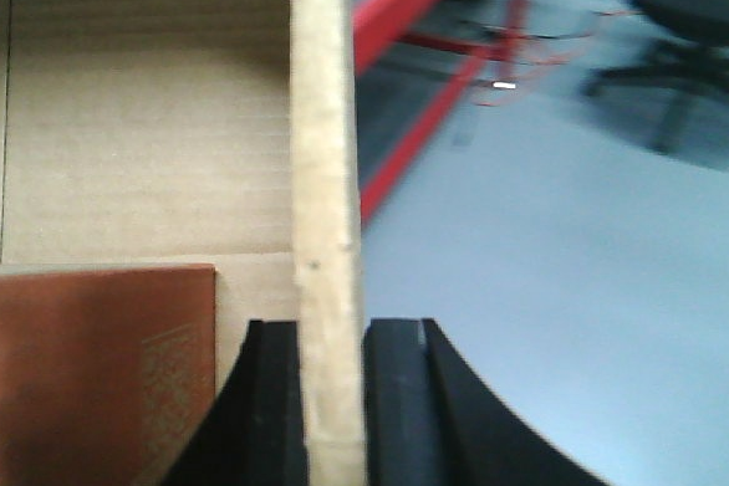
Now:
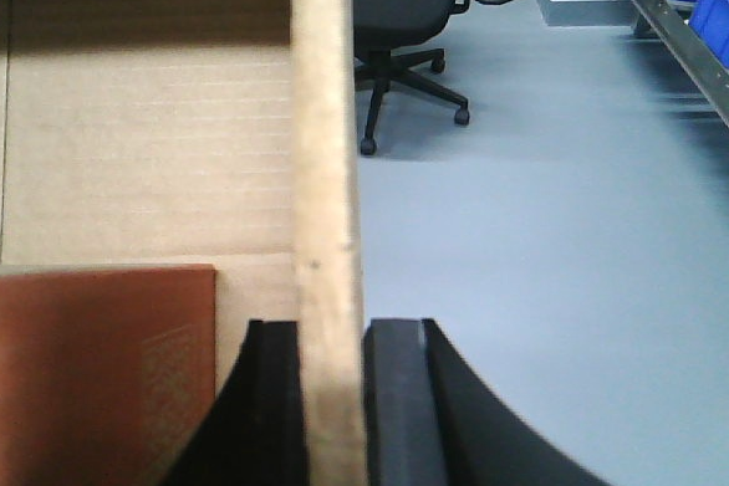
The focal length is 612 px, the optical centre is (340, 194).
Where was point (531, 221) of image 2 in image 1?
[532, 221]
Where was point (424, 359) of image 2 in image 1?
on the gripper
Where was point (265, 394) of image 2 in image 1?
on the gripper
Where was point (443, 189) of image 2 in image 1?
[443, 188]
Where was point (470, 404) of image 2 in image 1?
on the gripper
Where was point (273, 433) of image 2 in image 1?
on the gripper
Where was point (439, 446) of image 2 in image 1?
on the gripper
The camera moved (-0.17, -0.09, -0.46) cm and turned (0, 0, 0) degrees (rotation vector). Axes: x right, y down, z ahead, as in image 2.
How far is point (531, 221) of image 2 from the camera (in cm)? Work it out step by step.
Match in image 1: (532, 221)
Lens distortion: small
Without the rotation = (532, 221) rotated by (0, 0, 0) degrees = (532, 221)
Shift in x = 532 − 531 = 1 px, too small to triangulate
Depth ≈ 146.9 cm
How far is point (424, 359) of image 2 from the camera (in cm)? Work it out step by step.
Match in image 1: it moves with the camera, so can't triangulate
Depth ≈ 9.6 cm
